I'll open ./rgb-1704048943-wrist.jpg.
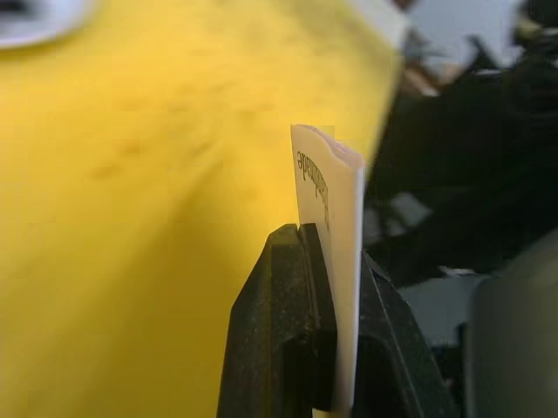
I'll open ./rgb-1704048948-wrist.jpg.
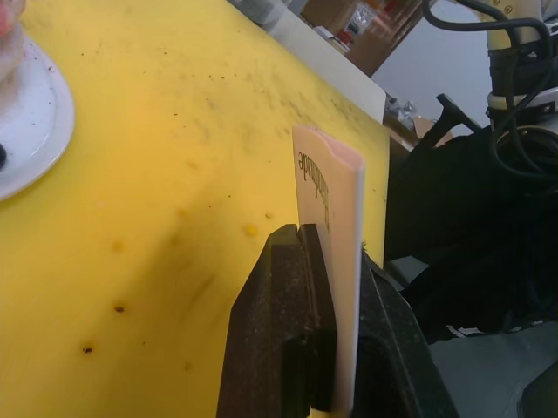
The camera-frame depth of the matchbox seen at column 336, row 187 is 65 millimeters.
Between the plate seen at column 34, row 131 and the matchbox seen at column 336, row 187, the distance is 114 millimeters.
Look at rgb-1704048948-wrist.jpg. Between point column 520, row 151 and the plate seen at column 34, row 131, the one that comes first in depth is the plate seen at column 34, row 131.
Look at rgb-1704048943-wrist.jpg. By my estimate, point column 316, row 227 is 79 millimeters from the camera.
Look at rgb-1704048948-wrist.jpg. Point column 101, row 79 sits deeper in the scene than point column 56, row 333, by 74 millimeters.
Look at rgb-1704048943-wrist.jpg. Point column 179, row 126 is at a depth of 160 millimeters.
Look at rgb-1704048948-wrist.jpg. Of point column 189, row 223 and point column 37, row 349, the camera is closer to point column 37, row 349.
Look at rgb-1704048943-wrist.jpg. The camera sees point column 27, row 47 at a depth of 134 millimeters.
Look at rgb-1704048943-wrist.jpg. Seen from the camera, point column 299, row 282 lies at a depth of 67 millimeters.
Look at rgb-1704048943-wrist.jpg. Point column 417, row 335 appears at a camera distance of 61 millimeters.
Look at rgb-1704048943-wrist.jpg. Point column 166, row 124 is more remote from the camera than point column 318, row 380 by 96 millimeters.
